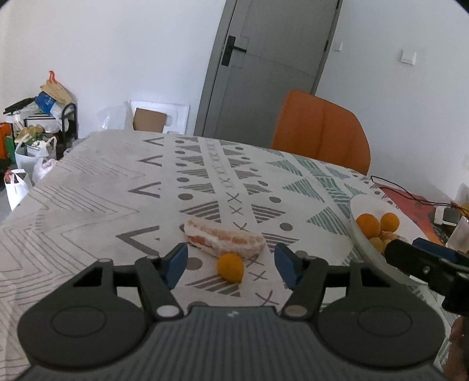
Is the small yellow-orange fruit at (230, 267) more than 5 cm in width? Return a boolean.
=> false
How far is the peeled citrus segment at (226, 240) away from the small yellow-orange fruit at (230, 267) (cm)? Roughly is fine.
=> 3 cm
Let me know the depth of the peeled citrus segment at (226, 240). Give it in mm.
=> 206 mm
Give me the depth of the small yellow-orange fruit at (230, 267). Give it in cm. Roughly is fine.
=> 18 cm
